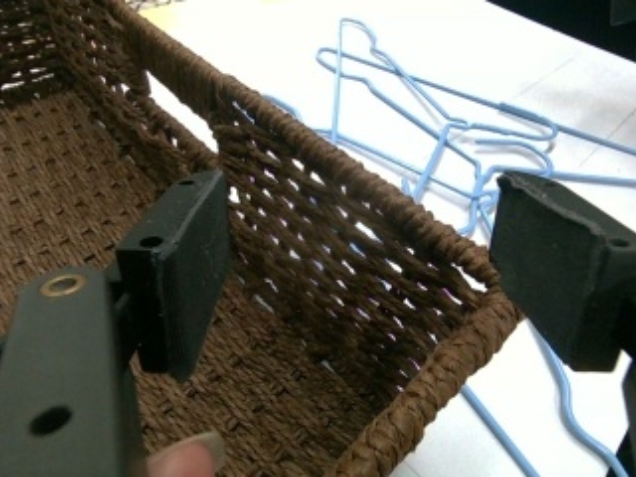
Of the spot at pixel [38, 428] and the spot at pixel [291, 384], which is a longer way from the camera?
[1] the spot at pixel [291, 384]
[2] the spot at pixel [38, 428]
1

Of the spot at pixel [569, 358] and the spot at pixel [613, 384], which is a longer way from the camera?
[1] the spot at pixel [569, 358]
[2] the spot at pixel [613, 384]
2

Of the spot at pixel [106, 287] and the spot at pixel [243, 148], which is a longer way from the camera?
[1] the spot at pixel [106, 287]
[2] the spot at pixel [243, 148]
2

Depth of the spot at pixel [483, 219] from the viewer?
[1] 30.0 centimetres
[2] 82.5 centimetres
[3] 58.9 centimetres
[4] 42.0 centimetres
1

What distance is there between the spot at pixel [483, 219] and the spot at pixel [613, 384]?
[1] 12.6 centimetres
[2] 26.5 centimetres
1

